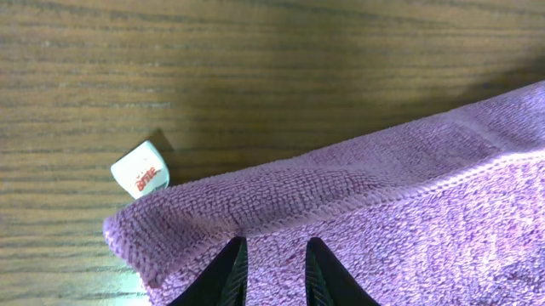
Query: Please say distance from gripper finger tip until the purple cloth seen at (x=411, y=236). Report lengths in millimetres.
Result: 69 millimetres.
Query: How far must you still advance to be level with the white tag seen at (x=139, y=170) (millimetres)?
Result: 29 millimetres.
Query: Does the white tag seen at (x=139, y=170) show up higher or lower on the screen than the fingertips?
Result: Higher.
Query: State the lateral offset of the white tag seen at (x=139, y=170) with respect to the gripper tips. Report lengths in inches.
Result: Left: 2 inches.
